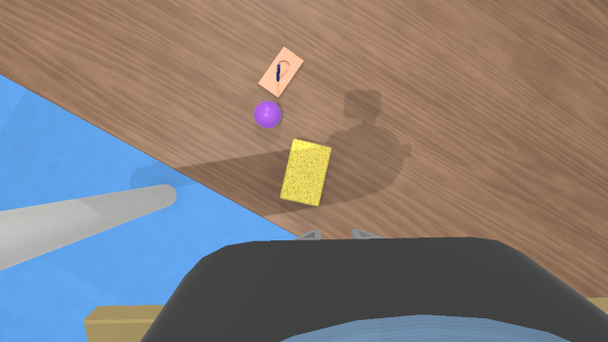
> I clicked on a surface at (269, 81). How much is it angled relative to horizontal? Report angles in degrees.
0°
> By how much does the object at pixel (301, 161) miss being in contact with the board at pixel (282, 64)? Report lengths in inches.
2.6 in
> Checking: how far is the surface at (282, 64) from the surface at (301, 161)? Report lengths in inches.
6.0 in
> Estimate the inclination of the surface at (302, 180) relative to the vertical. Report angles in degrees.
90°
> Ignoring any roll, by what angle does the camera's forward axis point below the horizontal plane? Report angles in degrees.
85°
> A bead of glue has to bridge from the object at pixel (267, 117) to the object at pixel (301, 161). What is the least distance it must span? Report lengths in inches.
1.3 in
